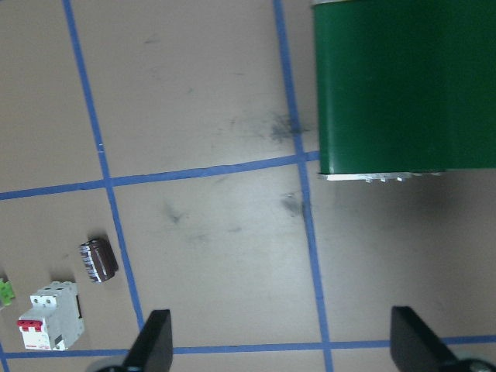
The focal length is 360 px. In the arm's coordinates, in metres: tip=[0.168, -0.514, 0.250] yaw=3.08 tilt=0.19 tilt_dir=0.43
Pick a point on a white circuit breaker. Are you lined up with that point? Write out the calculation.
White circuit breaker: at (52, 325)
Spot straight below the gripper: (298, 194)
Offset right in the picture ≈ -0.292 m
Offset up in the picture ≈ -0.161 m
Picture right, in the arm's axes = (cos(yaw), sin(yaw)) = (cos(3.08), sin(3.08)) = (-0.998, 0.062)
Picture up, in the arm's axes = (-sin(yaw), cos(yaw)) = (-0.062, -0.998)
Move = offset right * picture right + offset up * picture up = -0.292 * (-0.998, 0.062) + (-0.161) * (-0.062, -0.998) = (0.301, 0.143) m
Goal = tip + move = (0.168, -0.514) + (0.301, 0.143) = (0.469, -0.371) m
Length of the move = sqrt(0.301^2 + 0.143^2) = 0.333 m
Lined up (within 0.02 m)? 0.333 >= 0.02, so no
